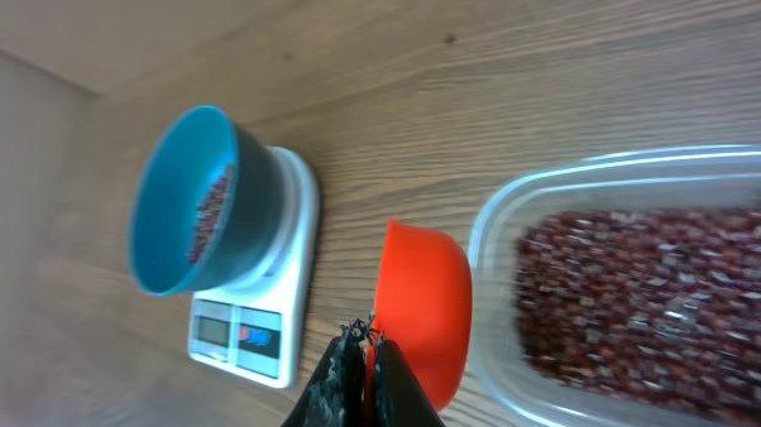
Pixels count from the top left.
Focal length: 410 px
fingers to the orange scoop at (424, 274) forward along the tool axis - 2.6 cm
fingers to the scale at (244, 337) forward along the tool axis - 22.2 cm
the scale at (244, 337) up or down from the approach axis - down
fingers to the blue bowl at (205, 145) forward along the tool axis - 32.3 cm
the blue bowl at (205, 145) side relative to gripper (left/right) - left
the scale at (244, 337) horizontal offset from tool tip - 12.2 cm to the left
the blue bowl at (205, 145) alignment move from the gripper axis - 17.1 cm to the left / 4.1 cm down
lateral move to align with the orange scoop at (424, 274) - 1.4 cm to the right
